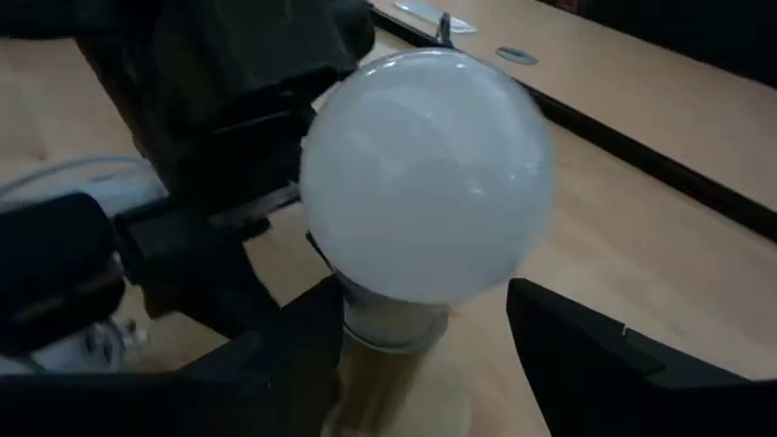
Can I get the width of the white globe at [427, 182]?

5.4 centimeters

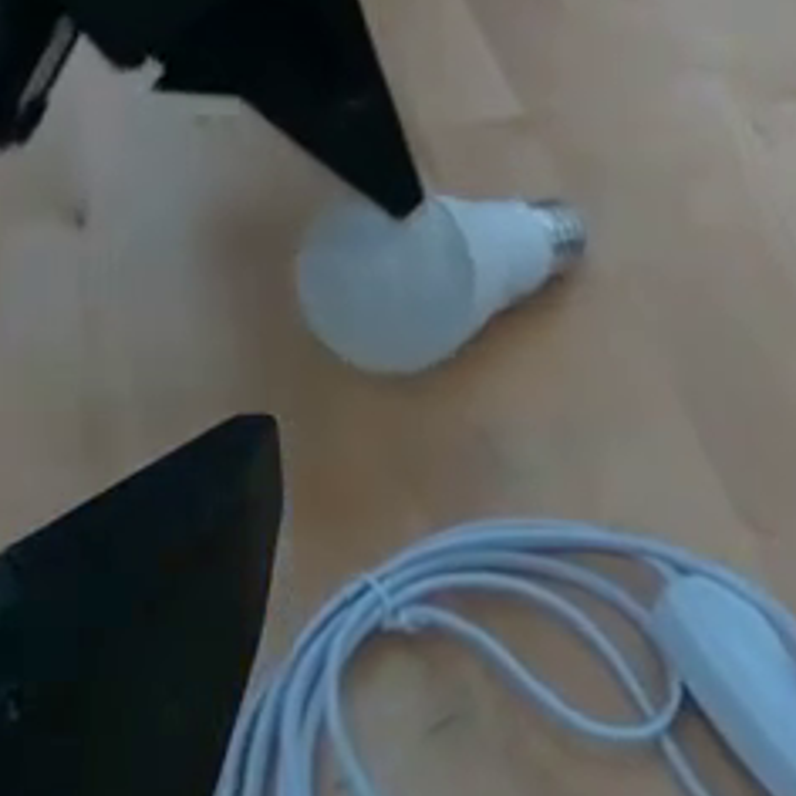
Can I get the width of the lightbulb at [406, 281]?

4.9 centimeters

